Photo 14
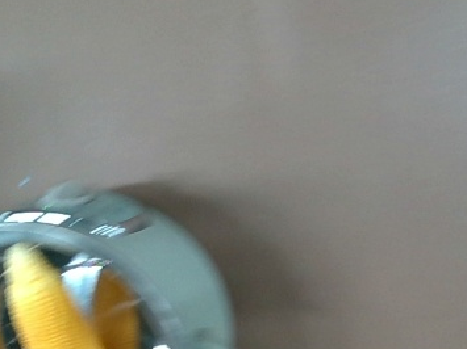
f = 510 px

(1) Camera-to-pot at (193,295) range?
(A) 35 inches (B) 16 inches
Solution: (B)
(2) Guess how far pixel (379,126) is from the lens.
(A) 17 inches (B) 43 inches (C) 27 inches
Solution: (A)
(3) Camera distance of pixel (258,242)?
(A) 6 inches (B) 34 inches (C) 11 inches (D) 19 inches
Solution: (D)
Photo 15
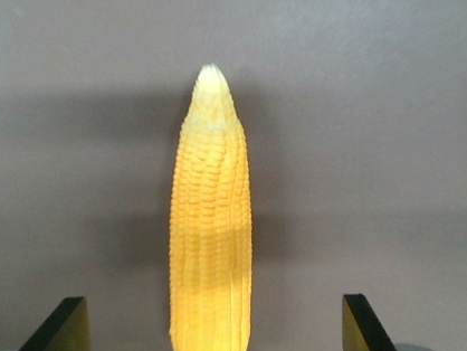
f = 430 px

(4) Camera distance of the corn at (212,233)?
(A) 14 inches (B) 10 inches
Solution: (B)
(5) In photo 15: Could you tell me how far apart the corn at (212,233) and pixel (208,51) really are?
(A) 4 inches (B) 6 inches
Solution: (A)
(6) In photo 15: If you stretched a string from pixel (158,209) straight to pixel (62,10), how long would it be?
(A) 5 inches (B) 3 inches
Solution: (A)
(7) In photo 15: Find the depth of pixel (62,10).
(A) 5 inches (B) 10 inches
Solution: (B)
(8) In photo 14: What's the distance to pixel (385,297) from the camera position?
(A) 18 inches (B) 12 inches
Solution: (A)
